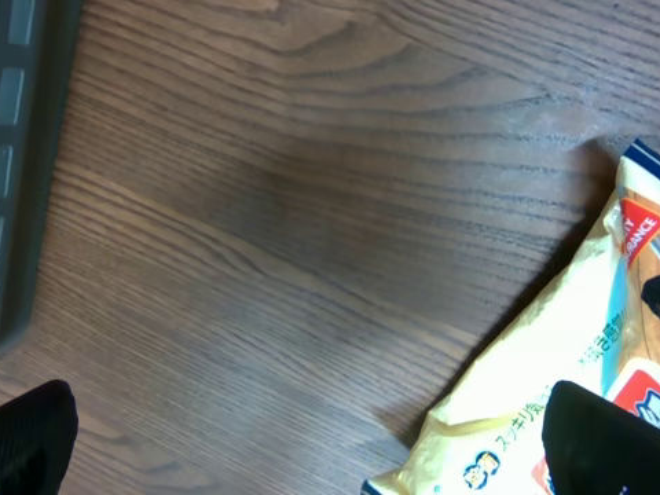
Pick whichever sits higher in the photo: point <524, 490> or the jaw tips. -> the jaw tips
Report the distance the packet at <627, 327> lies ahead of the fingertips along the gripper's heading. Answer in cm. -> 8.6
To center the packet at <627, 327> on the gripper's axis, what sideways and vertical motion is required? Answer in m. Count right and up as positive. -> [+0.141, -0.042]
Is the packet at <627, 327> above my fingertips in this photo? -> yes
